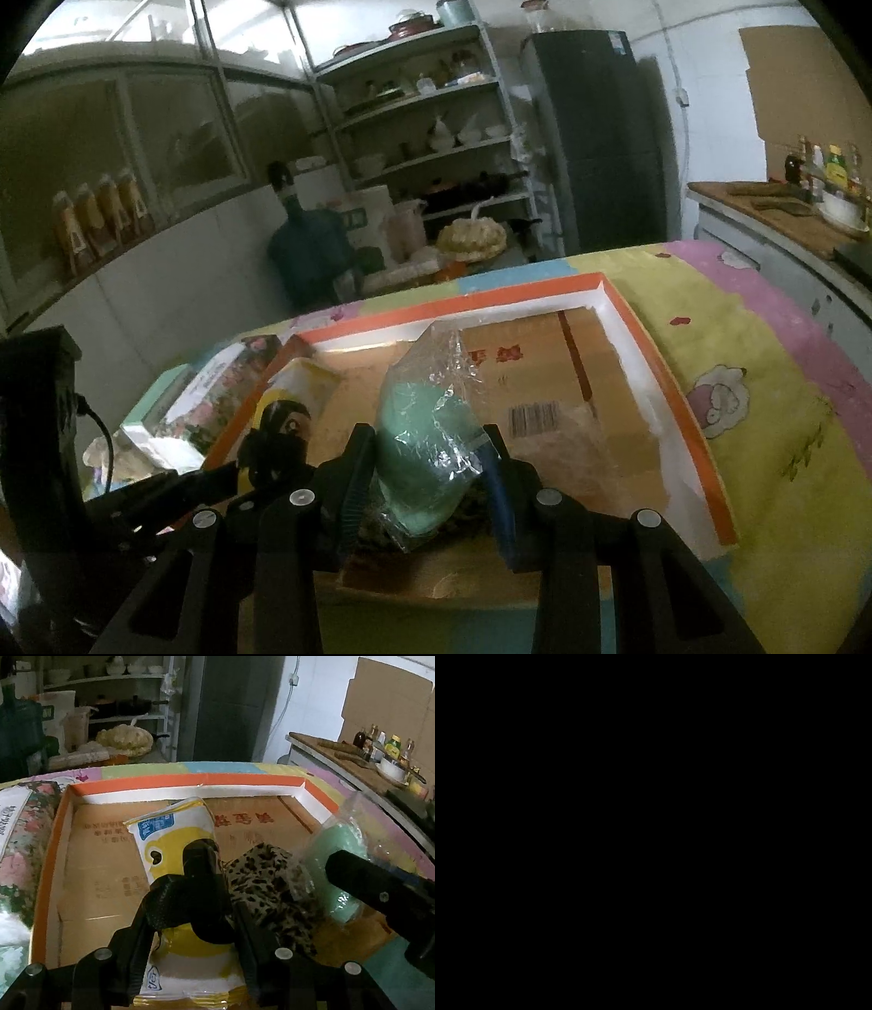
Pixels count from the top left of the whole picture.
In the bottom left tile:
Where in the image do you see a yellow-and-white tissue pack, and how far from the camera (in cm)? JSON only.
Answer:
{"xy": [173, 832], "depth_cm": 11.6}

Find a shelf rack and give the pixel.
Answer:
(112, 680)

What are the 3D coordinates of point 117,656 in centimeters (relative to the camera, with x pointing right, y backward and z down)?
(-69.3, -128.5, -132.9)

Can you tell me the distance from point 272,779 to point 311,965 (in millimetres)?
257

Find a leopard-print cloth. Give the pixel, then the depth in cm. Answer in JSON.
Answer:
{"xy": [267, 882], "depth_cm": 14.9}

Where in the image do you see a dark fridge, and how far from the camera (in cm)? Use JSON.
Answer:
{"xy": [228, 693], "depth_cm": 163.4}

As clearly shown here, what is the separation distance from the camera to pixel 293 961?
0.235ft

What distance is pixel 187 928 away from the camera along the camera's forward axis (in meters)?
0.09

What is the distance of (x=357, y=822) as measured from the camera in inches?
4.82

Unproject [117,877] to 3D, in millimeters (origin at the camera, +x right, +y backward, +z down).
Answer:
(-75, -164, 33)

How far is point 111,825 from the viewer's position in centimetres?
20.8

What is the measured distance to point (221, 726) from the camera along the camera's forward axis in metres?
1.81

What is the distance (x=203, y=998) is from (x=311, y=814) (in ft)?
0.87

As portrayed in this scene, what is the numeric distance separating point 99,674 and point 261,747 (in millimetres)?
1586

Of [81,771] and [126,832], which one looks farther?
[81,771]

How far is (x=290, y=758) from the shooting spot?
46.18 inches

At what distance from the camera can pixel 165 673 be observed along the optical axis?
150.4cm

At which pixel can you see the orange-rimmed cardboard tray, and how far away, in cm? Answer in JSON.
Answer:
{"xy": [189, 777], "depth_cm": 25.4}

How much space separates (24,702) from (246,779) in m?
0.89

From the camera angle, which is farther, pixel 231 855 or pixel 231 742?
pixel 231 742

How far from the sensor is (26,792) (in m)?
0.14
